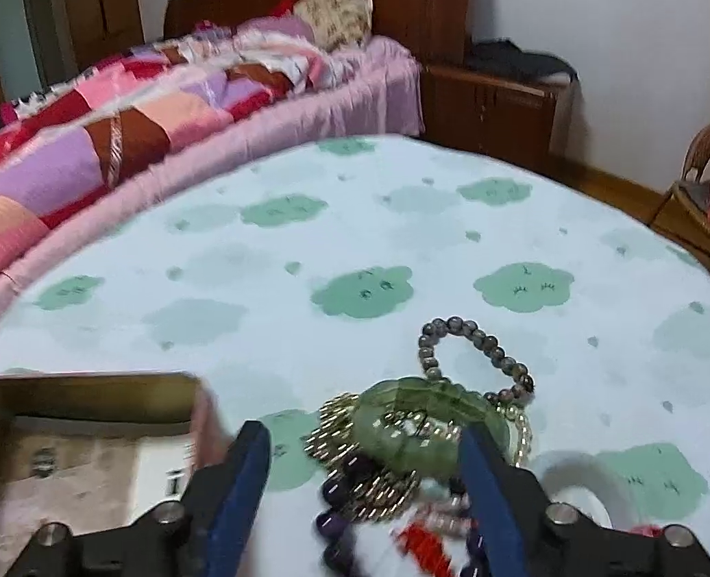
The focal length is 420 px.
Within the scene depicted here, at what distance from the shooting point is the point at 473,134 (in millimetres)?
1483

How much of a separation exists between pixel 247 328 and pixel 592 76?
179.0cm

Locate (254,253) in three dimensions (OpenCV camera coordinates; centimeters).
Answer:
(-7.4, -2.6, 30.5)

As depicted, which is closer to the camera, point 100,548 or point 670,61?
point 100,548

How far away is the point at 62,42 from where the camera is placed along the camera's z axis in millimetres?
2142

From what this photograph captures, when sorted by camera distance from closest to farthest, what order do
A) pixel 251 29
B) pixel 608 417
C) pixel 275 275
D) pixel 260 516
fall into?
pixel 260 516 < pixel 608 417 < pixel 275 275 < pixel 251 29

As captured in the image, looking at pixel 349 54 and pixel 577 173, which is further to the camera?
pixel 577 173

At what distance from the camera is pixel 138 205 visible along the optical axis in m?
0.777

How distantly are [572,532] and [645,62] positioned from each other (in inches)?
73.25

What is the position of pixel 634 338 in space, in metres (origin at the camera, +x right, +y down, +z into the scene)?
(0.176, 0.028, 0.222)

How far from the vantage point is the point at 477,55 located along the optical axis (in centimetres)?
143.9

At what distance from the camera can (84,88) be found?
0.943 metres

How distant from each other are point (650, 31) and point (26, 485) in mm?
1985

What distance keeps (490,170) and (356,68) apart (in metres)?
1.182

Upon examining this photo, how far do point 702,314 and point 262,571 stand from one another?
0.313m

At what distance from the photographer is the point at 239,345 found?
0.241m

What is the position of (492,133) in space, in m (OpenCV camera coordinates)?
(0.503, -0.583, 1.435)

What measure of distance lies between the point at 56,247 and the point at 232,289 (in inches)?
24.11

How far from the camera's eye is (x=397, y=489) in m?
0.166

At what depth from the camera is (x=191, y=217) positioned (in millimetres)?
347

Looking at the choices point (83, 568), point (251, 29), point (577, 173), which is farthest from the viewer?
point (577, 173)

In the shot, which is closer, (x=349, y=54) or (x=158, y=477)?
(x=158, y=477)

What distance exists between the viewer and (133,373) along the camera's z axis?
16.9 centimetres
